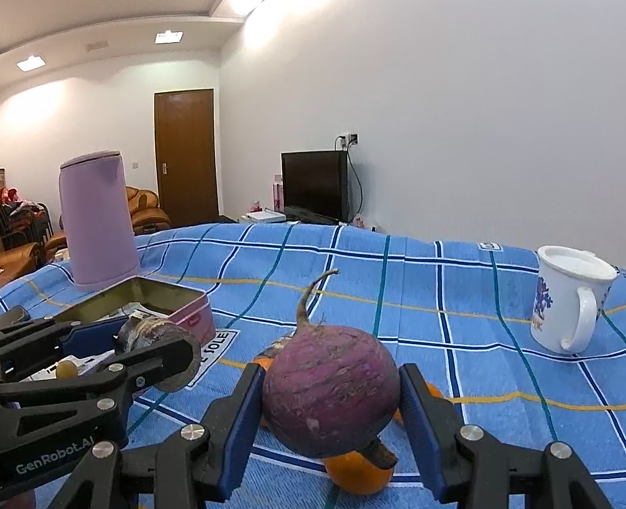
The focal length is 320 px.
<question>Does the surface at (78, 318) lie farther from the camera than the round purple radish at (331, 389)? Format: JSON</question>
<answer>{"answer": true}</answer>
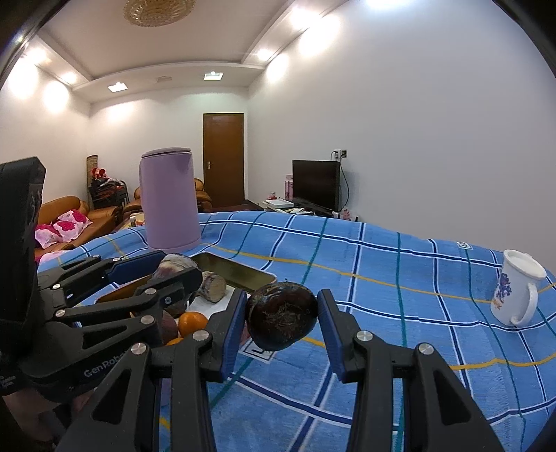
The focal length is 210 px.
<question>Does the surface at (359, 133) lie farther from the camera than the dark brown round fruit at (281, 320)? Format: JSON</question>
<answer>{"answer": true}</answer>
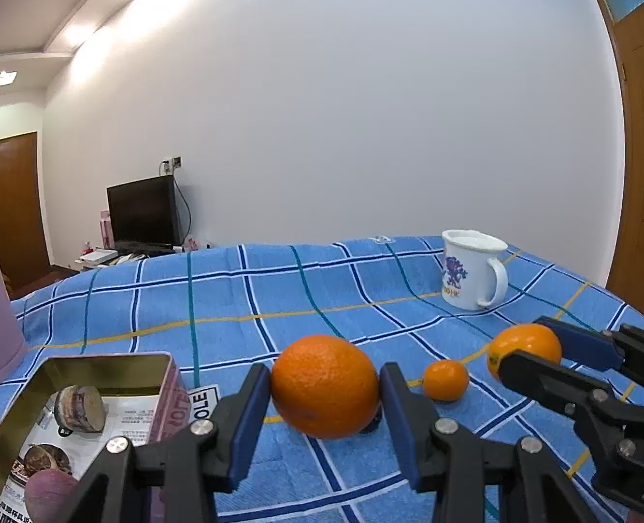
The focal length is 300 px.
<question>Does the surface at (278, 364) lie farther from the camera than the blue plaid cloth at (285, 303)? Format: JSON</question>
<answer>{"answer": false}</answer>
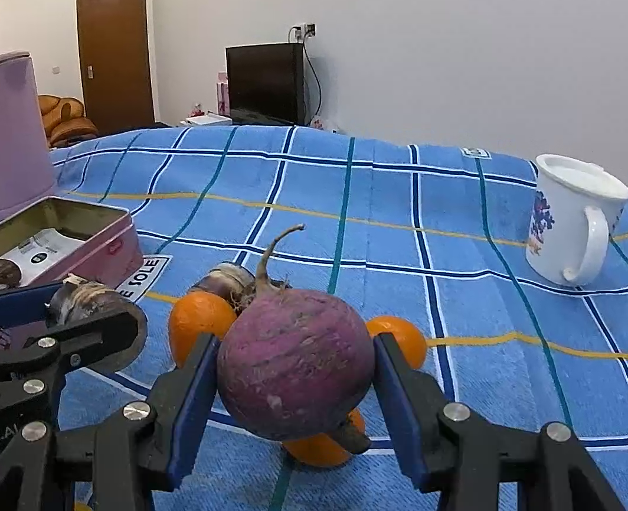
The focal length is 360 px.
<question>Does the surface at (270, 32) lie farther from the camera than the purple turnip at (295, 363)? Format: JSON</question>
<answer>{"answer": true}</answer>
